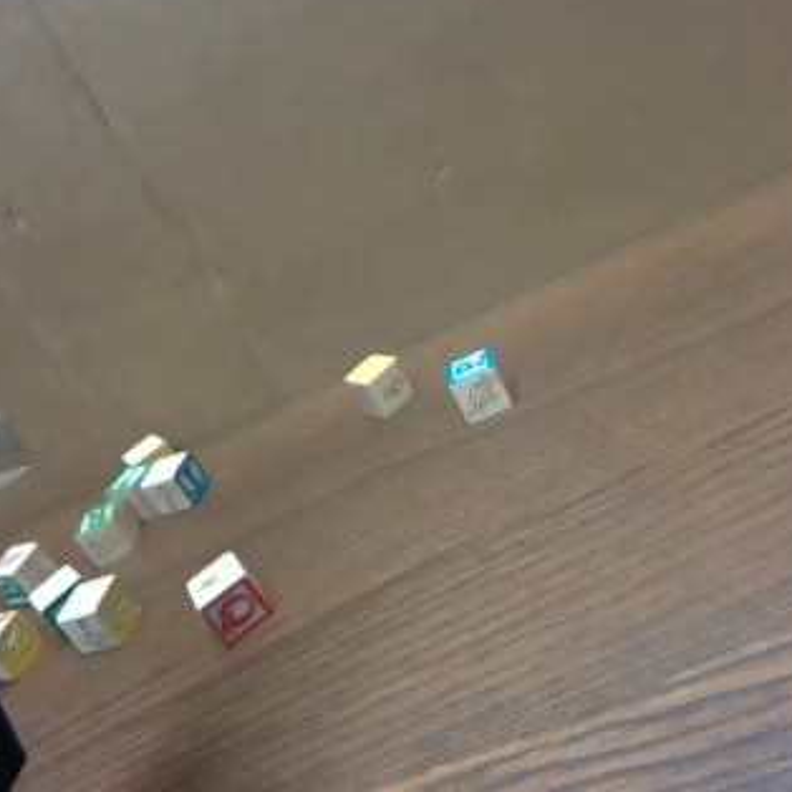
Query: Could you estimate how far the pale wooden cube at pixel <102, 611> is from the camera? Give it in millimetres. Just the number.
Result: 468
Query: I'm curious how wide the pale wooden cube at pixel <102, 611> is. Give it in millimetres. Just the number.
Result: 41
